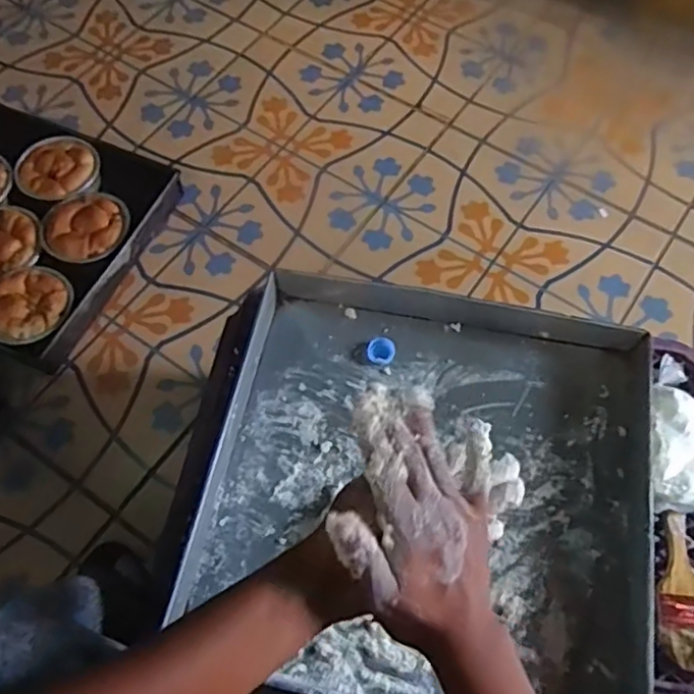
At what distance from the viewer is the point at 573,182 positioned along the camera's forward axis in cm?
123.6

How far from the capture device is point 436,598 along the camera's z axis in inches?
15.46

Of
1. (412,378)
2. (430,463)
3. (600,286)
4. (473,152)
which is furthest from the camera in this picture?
(473,152)

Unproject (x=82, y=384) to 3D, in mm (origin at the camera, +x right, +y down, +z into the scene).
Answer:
(-453, 67, 1073)

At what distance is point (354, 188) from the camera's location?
1.255m

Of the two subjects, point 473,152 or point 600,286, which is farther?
point 473,152

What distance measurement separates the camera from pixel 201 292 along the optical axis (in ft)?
3.761

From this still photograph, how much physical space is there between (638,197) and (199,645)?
1182 mm

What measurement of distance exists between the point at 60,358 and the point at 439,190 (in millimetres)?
771

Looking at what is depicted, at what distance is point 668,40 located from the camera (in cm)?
145.6

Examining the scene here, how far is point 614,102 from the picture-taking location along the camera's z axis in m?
1.340

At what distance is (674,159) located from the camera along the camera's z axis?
127.0 cm

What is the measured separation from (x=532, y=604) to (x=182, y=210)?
0.937 metres

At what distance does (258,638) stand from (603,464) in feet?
1.572

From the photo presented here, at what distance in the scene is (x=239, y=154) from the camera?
131.1cm

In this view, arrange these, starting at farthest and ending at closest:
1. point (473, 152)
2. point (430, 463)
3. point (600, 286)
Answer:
point (473, 152), point (600, 286), point (430, 463)

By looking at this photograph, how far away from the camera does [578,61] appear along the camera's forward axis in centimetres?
146.4

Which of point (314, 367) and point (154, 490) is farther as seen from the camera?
point (154, 490)

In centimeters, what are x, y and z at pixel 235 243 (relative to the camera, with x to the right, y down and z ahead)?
(-21.0, -19.4, 119.8)

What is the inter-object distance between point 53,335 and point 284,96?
0.706 m

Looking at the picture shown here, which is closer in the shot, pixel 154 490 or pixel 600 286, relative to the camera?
pixel 154 490

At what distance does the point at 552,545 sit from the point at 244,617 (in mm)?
407

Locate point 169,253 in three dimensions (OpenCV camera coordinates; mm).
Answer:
(-333, -174, 1190)
